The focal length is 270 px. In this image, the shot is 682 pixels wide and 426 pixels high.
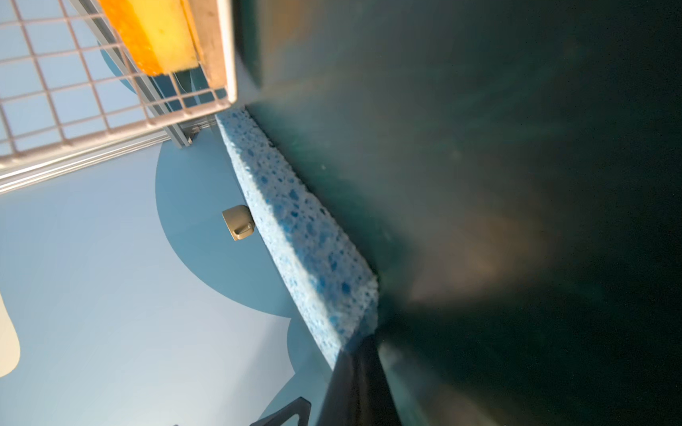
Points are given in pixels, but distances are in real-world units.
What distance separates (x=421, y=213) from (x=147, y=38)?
0.341 feet

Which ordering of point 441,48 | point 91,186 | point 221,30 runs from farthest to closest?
point 91,186 > point 221,30 > point 441,48

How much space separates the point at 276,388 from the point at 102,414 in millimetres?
357

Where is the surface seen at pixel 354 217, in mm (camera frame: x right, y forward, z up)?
(4, 70, -1)

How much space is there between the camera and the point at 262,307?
739 mm

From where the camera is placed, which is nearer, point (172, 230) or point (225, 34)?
point (225, 34)

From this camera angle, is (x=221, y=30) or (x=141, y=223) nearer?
(x=221, y=30)

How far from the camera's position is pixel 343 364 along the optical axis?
0.08 metres

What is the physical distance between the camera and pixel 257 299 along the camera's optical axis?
73.7cm

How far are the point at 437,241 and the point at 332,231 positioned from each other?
0.04 m

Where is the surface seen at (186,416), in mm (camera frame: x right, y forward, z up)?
(-353, 669, -436)

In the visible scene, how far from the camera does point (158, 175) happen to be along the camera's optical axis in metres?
0.71

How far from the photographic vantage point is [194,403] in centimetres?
67.6

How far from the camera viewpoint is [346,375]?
0.260 feet

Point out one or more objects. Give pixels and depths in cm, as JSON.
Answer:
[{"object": "light blue sponge", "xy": [306, 240], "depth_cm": 8.3}]

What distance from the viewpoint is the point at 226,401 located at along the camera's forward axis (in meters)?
0.69

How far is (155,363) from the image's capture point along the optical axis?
66.3cm

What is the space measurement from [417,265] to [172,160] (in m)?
0.82
